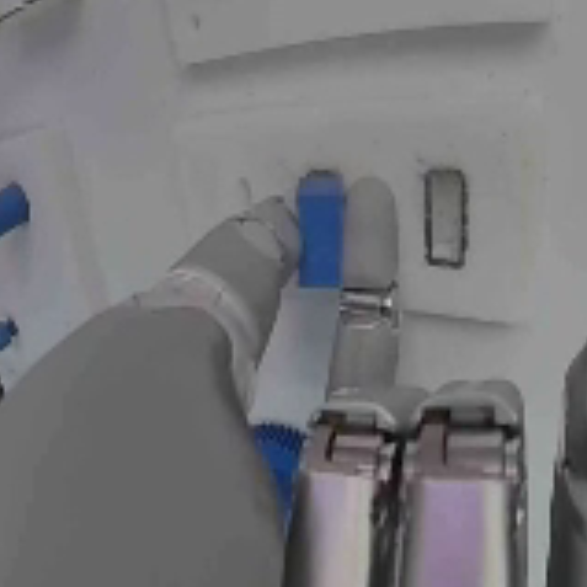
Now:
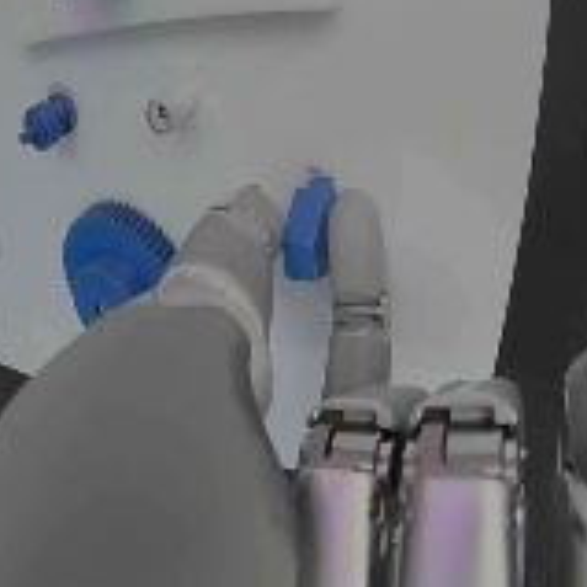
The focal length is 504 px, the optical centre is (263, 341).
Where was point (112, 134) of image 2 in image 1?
[294, 376]
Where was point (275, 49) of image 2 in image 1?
[467, 341]
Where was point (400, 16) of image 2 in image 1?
[580, 330]
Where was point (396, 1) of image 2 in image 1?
[579, 319]
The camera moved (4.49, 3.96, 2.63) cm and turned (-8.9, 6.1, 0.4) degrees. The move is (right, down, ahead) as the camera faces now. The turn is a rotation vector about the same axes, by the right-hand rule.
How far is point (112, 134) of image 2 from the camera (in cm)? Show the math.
In image 1: (294, 376)
Lens distortion: too large to triangulate
Estimated depth ~ 17.0 cm
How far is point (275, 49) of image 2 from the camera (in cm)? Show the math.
In image 1: (467, 341)
Lens distortion: too large to triangulate
Estimated depth ~ 12.9 cm
